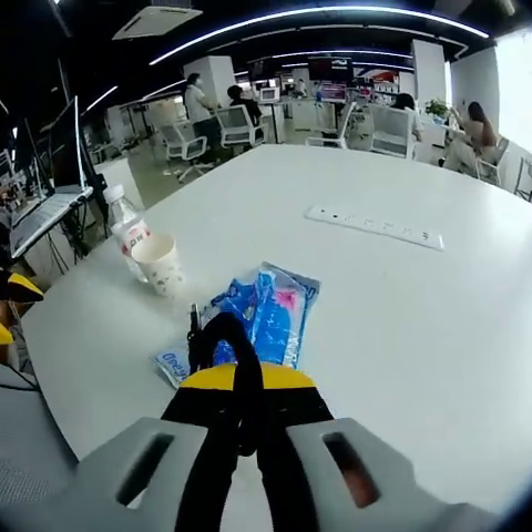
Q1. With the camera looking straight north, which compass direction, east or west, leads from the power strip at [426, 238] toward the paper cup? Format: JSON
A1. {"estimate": "west"}

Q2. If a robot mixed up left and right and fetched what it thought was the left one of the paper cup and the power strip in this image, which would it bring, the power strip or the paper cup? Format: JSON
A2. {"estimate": "the power strip"}

